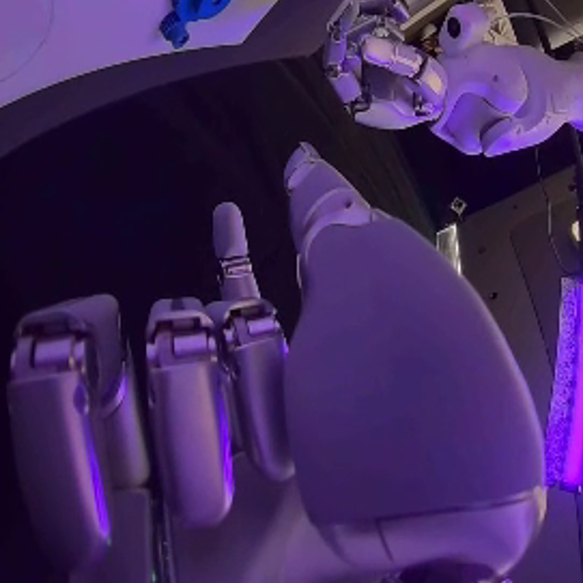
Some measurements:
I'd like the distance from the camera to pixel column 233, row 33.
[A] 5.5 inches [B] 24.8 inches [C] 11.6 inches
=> [C] 11.6 inches
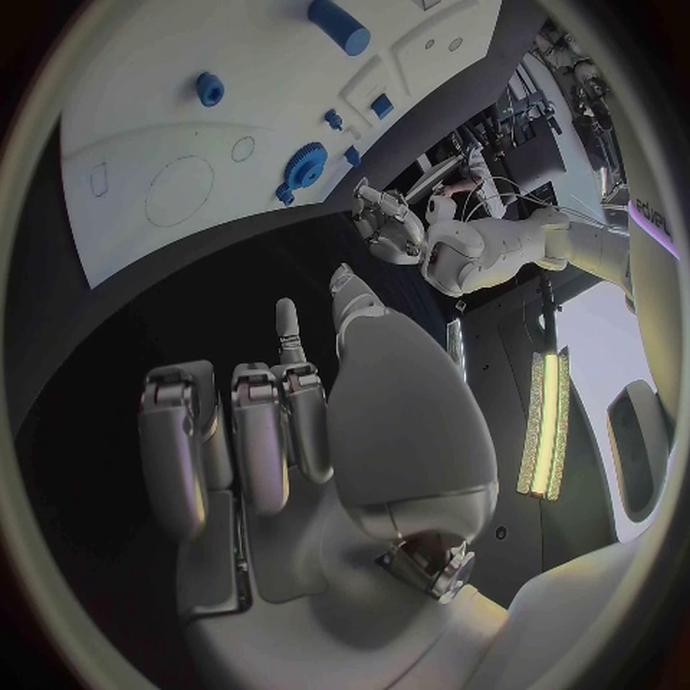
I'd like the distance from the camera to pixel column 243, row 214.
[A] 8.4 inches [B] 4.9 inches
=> [A] 8.4 inches
